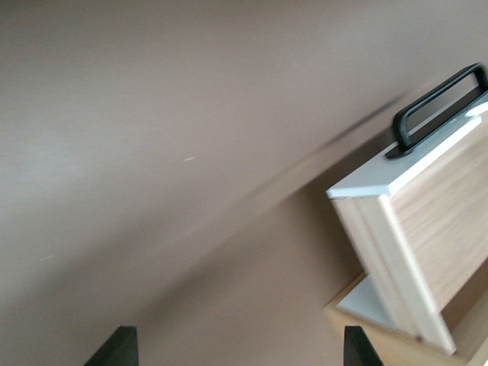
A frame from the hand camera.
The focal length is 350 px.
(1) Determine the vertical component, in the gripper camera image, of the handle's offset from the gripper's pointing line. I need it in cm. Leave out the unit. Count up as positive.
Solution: +17.7
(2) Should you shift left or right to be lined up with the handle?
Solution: right
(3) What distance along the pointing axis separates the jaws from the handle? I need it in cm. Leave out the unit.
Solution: 25.4
